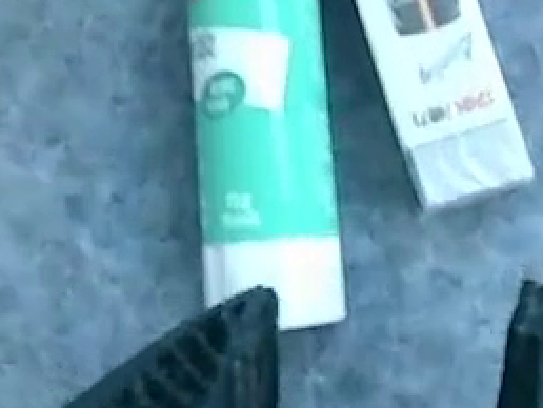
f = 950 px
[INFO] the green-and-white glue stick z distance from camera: 13.4 centimetres
